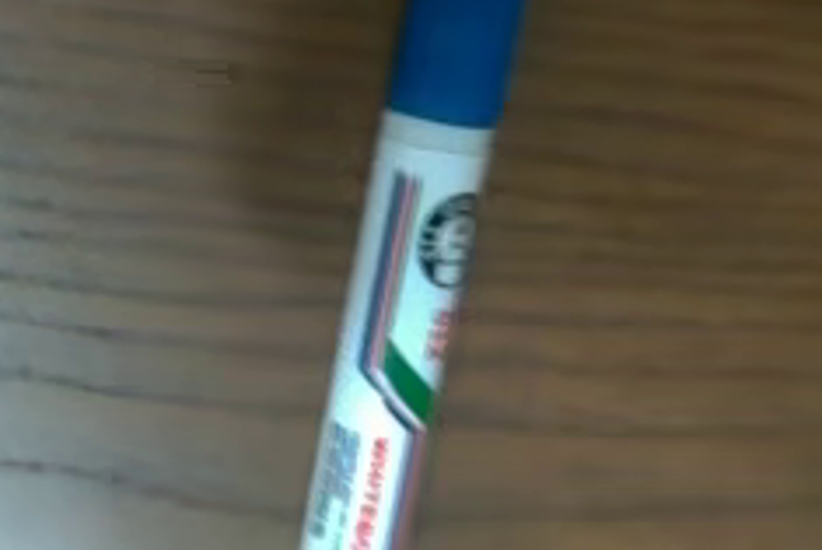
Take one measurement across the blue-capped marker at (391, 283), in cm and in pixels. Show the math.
Actual size ≈ 1.4 cm
Endpoints: (353, 276), (456, 297)
Size in the image = √((456 − 353)² + (297 − 276)²) = 105 px
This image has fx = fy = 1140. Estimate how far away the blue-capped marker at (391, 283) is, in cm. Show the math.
Distance from the camera = focal length × actual size ÷ size in the image = 1140 × 1.4 ÷ 105 = 15.2 cm
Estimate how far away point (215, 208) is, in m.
0.161
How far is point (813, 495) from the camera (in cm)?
18.6
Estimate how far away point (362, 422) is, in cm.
15.7
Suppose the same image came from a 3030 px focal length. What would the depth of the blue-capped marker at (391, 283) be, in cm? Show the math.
Distance from the camera = focal length × actual size ÷ size in the image = 3030 × 1.4 ÷ 105 = 40.4 cm
